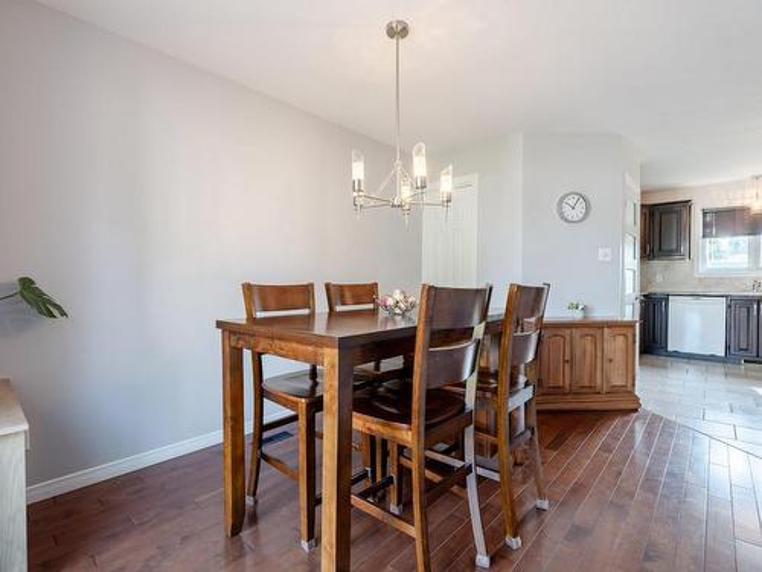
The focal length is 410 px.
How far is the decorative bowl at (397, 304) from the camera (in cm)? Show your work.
Edge pixels: (377, 302), (417, 302)
Real size ~ 19.9 cm
Size in pixels = 417 - 377 = 40 px
Distance from the camera = focal length * real size / size in pixels = 410 * 19.9 / 40 = 204.0 cm
